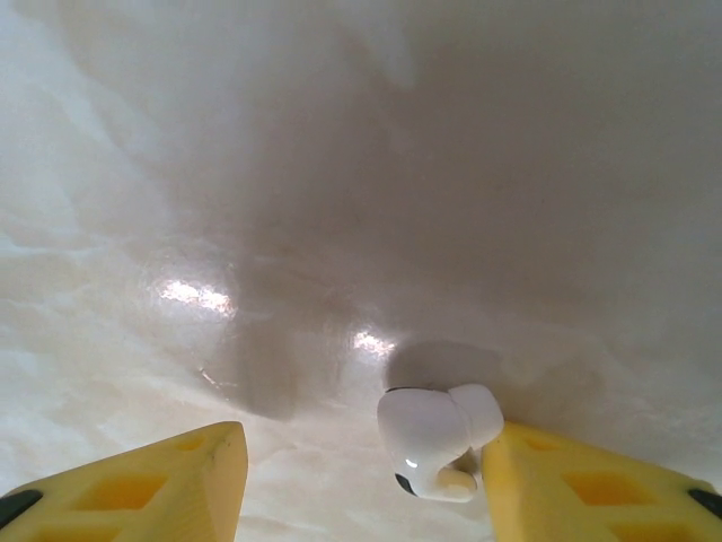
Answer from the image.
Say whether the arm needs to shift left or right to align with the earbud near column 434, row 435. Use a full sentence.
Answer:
Measured against the claw, the earbud near column 434, row 435 lies right.
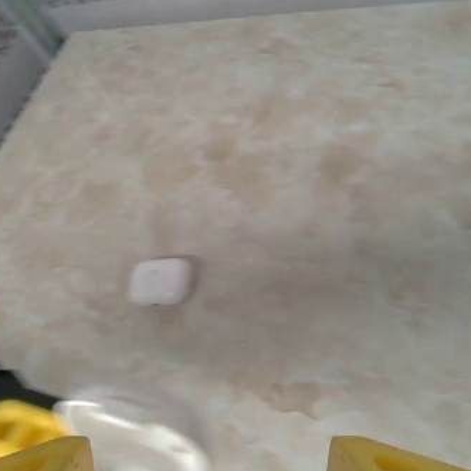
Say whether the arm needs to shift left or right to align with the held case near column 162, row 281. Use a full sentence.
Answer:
Measured against the claw, the held case near column 162, row 281 lies left.
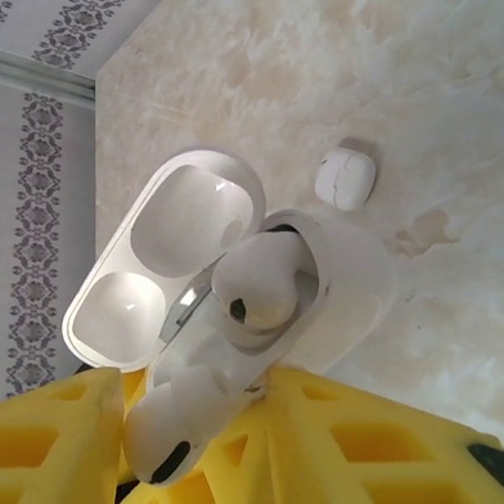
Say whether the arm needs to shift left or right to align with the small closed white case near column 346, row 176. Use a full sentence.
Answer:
Measured against the claw, the small closed white case near column 346, row 176 lies right.
